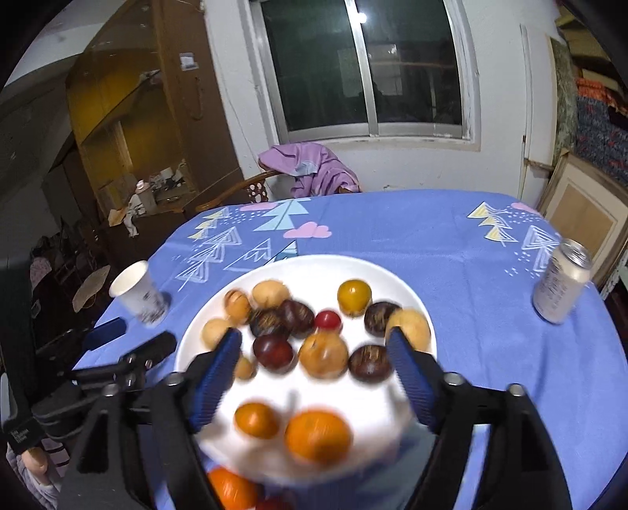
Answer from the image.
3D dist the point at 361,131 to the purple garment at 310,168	0.496m.
